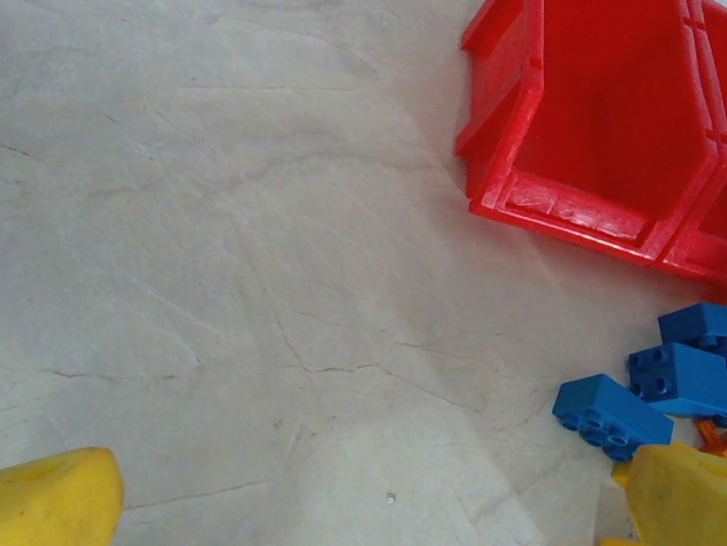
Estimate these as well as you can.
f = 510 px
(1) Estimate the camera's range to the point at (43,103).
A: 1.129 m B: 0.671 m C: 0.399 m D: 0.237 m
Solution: D
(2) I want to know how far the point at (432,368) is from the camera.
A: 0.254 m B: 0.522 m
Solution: A
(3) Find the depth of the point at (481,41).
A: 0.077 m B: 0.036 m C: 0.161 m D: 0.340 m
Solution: D
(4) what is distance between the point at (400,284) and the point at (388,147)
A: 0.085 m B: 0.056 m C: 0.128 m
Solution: A
